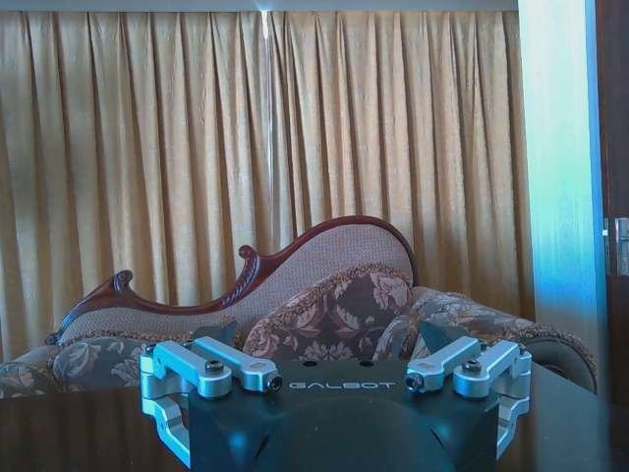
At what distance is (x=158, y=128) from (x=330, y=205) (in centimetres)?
112.4

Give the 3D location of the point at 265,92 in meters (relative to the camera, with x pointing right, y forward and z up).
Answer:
(-0.269, 2.320, 0.879)

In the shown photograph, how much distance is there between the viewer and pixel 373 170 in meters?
2.444

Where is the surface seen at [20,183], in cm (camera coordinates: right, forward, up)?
(-165.9, 217.9, 31.4)

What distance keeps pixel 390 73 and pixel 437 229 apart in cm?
104.3

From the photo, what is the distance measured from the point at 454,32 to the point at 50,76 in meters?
2.478

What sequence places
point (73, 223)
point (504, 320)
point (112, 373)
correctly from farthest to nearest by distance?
point (73, 223), point (112, 373), point (504, 320)

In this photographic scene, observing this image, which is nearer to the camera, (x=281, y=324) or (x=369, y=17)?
(x=281, y=324)

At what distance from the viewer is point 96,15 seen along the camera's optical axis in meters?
2.201

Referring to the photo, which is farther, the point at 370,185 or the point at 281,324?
the point at 370,185

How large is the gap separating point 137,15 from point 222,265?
1546 mm

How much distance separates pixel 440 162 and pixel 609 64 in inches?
40.83

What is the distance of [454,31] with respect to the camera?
2484mm

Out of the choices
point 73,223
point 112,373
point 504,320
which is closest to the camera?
point 504,320

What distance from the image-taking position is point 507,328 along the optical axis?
3.442 feet

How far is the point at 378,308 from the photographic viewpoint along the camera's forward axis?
1547mm

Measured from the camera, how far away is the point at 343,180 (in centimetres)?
241.9

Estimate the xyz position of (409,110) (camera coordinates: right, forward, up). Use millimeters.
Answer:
(632, 2452, 817)

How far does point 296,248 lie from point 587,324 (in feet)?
4.539

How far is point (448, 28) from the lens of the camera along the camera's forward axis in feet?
8.136

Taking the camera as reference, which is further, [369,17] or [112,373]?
[369,17]

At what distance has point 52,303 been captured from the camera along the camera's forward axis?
2.241 metres

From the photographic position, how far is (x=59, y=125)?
2.196 m
